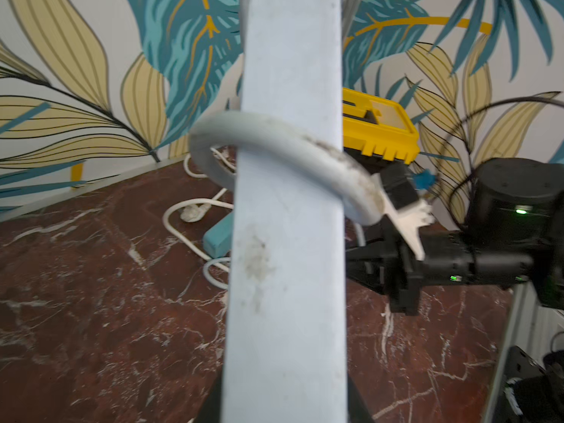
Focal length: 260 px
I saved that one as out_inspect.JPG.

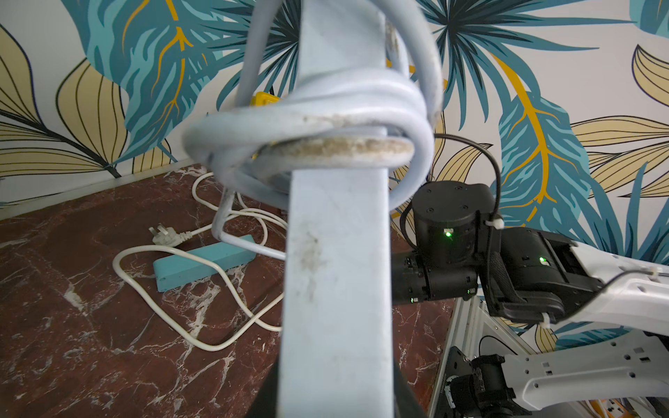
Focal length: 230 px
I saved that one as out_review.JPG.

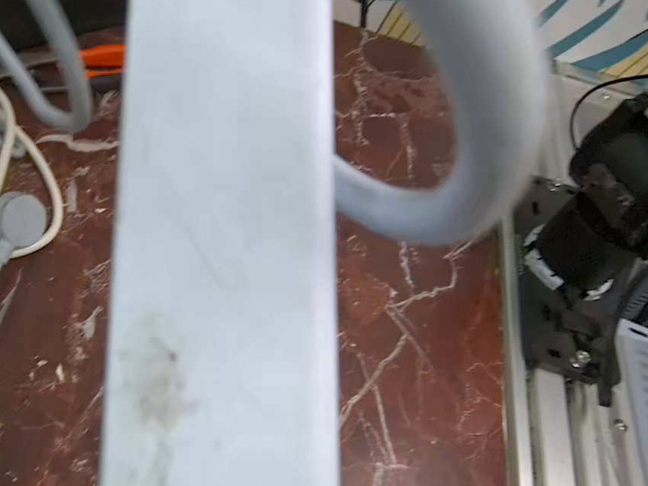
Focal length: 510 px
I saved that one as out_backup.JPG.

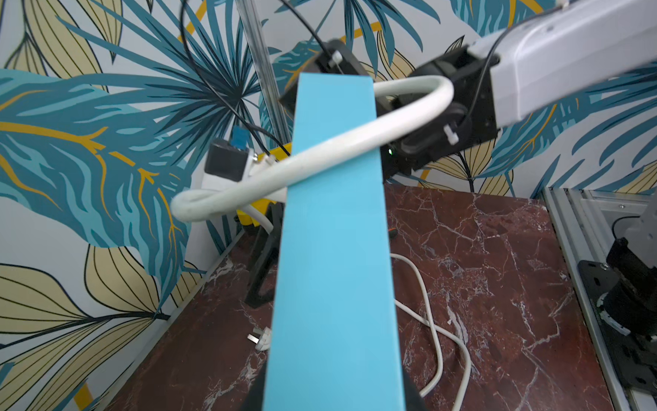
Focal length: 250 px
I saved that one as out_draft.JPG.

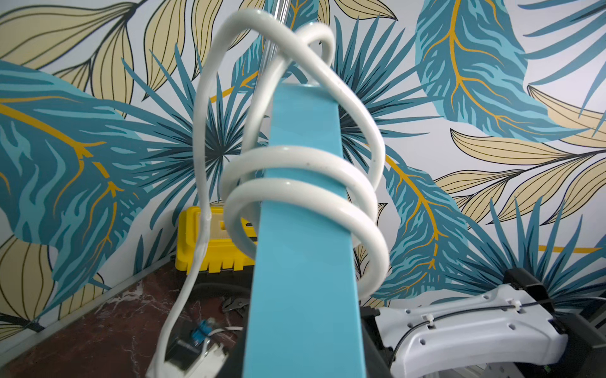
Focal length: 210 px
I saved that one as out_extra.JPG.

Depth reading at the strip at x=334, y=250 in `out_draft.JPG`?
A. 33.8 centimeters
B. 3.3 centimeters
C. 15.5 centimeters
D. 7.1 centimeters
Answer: D
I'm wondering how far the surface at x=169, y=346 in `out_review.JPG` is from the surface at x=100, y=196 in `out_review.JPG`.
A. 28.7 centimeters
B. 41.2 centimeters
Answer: A
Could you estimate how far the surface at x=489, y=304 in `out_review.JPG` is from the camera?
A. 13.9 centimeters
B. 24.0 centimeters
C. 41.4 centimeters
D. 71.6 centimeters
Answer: B
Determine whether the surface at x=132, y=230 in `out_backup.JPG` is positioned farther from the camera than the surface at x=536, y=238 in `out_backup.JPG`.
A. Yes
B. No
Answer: B
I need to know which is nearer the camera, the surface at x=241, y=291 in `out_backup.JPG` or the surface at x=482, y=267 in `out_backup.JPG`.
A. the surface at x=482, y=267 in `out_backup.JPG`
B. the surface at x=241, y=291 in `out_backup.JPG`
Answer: B
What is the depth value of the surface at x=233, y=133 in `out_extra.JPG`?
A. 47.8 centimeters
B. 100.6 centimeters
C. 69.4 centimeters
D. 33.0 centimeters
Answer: C
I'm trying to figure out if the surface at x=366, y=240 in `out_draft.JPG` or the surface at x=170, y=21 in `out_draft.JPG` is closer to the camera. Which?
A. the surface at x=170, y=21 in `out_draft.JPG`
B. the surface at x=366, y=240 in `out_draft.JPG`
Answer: B
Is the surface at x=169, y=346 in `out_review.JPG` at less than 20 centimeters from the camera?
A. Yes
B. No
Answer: B
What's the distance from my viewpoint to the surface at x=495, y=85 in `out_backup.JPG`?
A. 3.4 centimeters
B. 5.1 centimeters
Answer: B
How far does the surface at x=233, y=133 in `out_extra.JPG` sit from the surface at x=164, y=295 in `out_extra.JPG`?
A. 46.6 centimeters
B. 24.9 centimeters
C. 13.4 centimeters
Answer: A
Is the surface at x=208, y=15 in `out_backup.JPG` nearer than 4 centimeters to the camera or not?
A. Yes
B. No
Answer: B
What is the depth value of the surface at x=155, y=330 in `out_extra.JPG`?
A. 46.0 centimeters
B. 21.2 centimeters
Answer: A
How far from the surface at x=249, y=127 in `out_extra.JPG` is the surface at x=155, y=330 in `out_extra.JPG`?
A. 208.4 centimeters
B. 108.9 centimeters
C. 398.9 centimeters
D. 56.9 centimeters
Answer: D
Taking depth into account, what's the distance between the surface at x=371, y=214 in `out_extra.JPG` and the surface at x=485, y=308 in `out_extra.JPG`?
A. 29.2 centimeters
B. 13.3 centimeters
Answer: A
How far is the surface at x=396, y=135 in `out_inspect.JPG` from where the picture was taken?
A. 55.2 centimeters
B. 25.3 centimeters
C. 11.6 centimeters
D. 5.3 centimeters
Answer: A
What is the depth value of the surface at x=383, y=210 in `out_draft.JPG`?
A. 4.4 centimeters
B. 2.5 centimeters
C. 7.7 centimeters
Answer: C
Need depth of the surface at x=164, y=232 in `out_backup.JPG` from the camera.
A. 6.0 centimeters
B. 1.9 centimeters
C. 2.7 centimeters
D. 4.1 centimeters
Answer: A
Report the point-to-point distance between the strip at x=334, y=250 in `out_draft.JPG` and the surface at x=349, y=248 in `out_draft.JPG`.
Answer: 0.4 centimeters
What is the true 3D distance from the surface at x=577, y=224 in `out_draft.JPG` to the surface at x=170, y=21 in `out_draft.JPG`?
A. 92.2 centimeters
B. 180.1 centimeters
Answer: A
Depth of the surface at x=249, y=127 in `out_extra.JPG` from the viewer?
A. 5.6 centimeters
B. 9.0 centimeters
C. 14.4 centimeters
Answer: B
